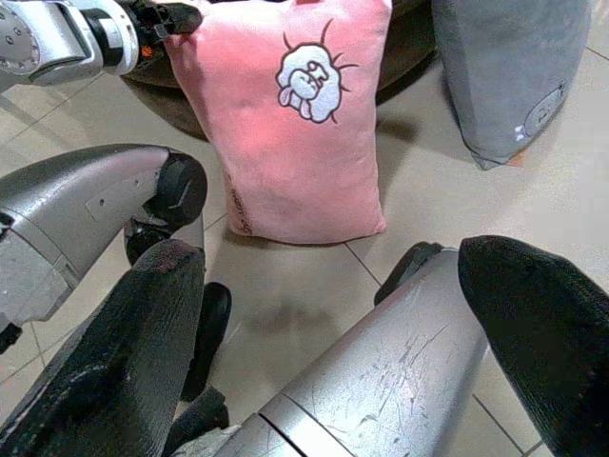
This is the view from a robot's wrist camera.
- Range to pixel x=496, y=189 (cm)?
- 63.5 cm
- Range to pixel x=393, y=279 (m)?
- 0.320 m
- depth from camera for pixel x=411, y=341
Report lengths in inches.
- 6.8 in
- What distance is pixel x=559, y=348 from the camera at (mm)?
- 69 mm
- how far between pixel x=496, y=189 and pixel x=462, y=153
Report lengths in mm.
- 85 mm
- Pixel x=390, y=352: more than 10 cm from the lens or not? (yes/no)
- Yes
